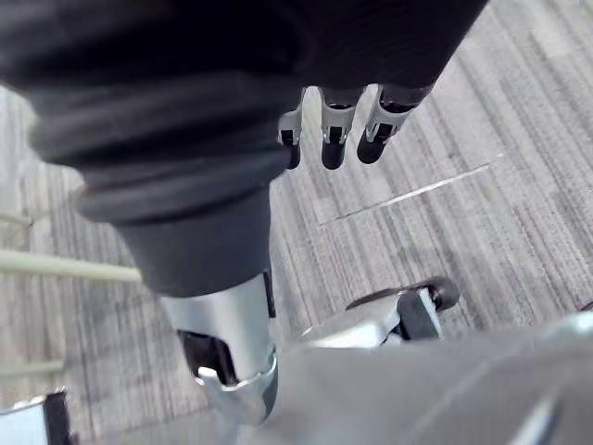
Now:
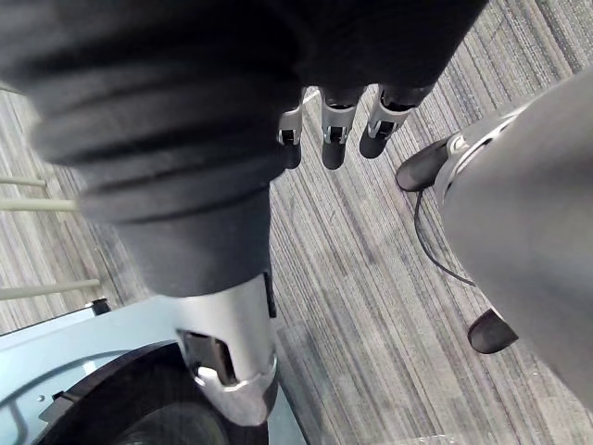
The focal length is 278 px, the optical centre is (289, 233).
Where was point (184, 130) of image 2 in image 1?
on the gripper
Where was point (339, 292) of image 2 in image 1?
out of view
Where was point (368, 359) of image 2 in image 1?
out of view
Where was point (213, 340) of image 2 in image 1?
on the gripper
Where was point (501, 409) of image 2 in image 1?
out of view
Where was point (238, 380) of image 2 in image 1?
on the gripper
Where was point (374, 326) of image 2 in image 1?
out of view
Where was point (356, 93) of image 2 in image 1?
on the gripper
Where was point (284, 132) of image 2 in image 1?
on the gripper
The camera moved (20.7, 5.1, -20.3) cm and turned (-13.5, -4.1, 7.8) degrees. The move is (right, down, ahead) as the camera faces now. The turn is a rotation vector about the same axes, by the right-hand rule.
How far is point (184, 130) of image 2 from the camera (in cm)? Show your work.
Match in image 1: it moves with the camera, so can't triangulate
Estimated depth ~ 4.7 cm
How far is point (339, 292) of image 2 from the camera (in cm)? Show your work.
Match in image 1: out of view, so can't triangulate
Estimated depth ~ 67.3 cm
